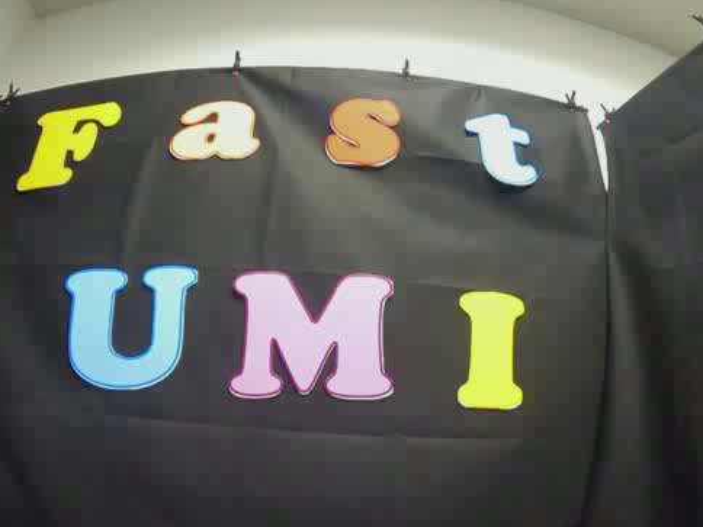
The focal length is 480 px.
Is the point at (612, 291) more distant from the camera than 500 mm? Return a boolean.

true

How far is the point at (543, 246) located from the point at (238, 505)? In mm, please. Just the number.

1037

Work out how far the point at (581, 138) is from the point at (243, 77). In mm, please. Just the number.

1030

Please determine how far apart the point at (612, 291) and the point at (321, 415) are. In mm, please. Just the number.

832

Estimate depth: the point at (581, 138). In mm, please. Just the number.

1335

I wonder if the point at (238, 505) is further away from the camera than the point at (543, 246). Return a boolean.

false

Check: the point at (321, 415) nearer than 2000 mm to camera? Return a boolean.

true

